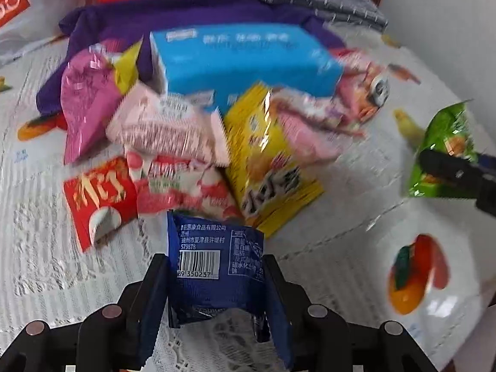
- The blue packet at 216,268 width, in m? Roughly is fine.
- Looks like 0.04 m.
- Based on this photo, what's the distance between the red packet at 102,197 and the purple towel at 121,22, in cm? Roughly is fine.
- roughly 34 cm
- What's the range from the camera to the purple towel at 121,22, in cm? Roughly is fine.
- The camera is 33 cm from the purple towel at 121,22.
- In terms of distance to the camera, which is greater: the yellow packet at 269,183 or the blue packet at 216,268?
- The yellow packet.
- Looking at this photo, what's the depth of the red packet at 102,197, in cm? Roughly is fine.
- Looks like 15 cm.
